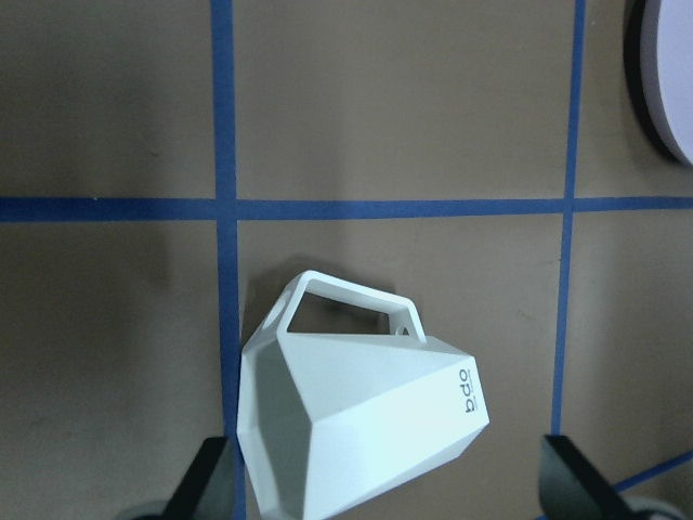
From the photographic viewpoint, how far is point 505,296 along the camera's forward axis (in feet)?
1.09

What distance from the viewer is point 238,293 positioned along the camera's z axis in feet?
0.81

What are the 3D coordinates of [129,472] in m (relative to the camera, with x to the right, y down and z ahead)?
(-0.103, 0.099, 0.232)

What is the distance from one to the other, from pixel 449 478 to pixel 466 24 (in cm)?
28.3

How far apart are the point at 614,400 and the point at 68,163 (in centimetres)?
41.5

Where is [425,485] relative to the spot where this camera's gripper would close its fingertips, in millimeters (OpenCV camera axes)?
(35, 86, 159)

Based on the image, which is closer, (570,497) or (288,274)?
(570,497)

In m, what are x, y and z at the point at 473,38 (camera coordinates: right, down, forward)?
(0.072, -0.129, 0.293)

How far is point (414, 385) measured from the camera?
0.736 ft

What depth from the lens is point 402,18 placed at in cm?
26.9

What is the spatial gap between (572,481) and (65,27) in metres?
0.24

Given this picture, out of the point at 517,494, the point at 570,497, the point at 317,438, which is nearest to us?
the point at 570,497

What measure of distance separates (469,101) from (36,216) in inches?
9.14

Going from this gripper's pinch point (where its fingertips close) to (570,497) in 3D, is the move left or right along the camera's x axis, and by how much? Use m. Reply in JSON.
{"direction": "right", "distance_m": 0.043}

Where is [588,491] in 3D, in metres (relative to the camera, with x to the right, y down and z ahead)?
(0.055, 0.054, 0.115)

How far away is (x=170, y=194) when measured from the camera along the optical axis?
0.23 meters

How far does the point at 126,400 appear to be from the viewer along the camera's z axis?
0.746 feet

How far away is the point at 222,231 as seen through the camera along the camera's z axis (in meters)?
0.24

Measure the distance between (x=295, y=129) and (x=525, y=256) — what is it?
180 mm

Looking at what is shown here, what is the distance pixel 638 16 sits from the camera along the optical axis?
35.7 centimetres

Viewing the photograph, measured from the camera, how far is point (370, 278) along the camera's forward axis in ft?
0.92

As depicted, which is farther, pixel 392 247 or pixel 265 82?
pixel 392 247

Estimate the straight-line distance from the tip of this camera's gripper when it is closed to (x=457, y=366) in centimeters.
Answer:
9.3

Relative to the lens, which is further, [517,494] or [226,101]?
[517,494]

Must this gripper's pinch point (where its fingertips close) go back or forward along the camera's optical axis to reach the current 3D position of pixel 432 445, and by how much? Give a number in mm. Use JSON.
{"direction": "forward", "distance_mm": 64}

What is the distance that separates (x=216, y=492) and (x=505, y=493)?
11.49 inches

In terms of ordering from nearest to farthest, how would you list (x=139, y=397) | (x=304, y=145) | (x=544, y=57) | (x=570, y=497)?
(x=570, y=497)
(x=139, y=397)
(x=304, y=145)
(x=544, y=57)
